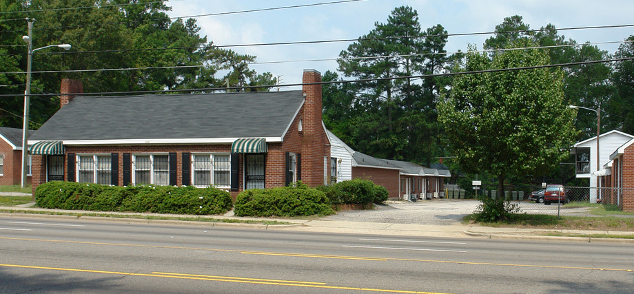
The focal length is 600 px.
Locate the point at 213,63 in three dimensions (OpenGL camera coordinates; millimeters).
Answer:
(-10870, 8805, -64761)

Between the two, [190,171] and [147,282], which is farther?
[190,171]

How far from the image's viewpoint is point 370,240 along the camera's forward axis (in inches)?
700

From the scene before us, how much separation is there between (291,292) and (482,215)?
15041mm

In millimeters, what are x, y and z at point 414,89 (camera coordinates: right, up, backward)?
(11801, 6994, -72250)

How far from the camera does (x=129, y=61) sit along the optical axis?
61.0m

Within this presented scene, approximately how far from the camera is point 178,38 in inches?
2663

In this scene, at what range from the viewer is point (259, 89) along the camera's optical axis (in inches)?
2649

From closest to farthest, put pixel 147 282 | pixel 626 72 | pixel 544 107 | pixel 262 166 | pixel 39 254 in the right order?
pixel 147 282
pixel 39 254
pixel 544 107
pixel 262 166
pixel 626 72

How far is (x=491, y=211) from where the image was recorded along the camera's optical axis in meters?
22.5

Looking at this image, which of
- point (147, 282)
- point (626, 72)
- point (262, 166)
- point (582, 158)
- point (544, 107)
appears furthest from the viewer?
point (626, 72)

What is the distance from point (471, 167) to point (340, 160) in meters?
16.6

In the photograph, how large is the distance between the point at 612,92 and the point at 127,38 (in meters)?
57.2

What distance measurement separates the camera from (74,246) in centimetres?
1494

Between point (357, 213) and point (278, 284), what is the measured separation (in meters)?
17.7

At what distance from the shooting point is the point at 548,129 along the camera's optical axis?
2046 centimetres

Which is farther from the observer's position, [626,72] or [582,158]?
[626,72]

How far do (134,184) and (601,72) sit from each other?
6484cm

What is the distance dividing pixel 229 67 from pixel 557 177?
41529mm

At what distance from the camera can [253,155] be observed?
89.8 feet

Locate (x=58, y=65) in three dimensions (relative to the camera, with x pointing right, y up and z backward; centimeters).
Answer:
(-2259, 719, -5484)

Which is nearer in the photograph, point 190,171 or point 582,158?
point 190,171

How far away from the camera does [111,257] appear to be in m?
13.1
